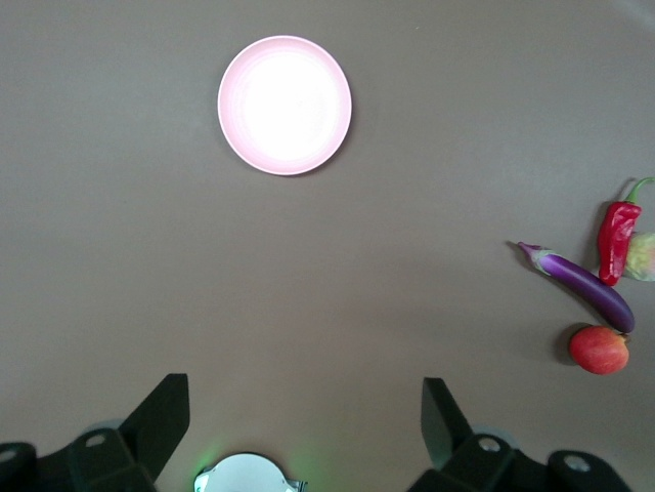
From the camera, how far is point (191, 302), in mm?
662 millimeters from the camera.
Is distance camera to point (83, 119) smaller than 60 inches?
Yes.
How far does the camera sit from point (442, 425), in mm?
121 millimeters from the camera.
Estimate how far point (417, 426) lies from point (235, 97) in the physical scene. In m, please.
I'd say 0.629 meters.
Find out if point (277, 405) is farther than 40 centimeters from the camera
Yes.
